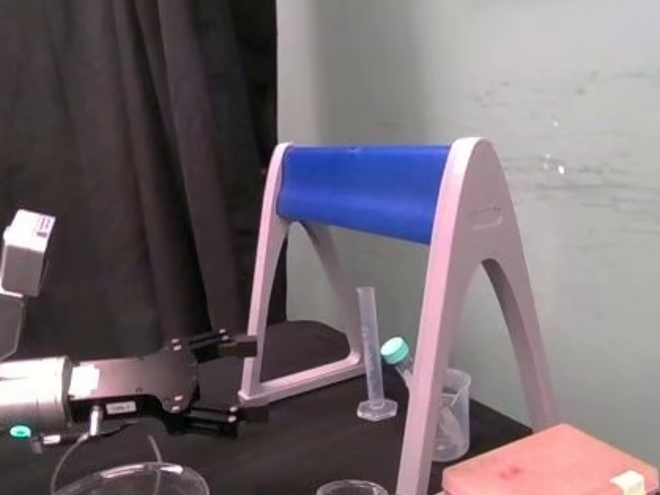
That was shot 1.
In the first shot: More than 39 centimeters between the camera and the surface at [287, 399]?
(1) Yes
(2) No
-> (1)
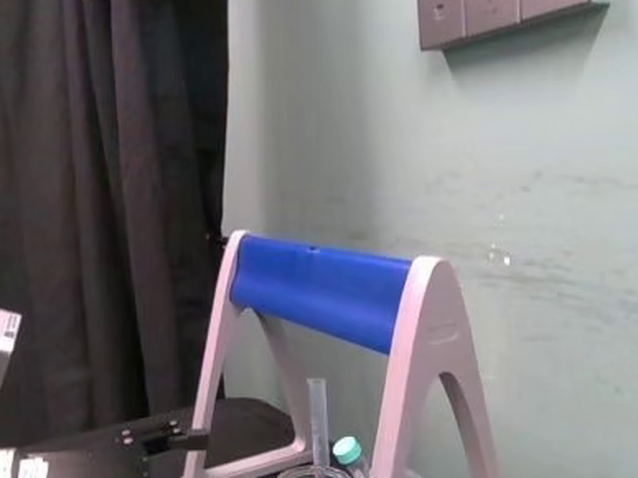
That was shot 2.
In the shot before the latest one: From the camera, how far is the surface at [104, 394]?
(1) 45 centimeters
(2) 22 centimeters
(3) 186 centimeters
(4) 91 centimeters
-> (1)
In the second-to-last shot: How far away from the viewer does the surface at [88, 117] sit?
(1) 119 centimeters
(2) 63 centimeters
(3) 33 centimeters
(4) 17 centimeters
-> (1)
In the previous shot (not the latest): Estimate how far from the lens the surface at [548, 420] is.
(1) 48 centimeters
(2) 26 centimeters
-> (1)
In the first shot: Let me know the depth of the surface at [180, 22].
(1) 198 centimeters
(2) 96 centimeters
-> (2)
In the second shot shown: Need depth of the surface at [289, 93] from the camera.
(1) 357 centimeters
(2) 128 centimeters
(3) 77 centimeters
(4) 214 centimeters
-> (2)
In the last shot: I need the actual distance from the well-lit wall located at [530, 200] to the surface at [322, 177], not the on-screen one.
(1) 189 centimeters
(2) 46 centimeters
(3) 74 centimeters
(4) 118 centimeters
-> (2)
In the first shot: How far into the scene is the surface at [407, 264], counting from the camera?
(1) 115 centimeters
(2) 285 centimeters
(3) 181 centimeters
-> (1)
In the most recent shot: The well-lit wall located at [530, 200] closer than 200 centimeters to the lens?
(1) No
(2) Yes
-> (2)
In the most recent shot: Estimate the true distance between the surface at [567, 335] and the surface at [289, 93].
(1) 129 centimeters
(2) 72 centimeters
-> (2)
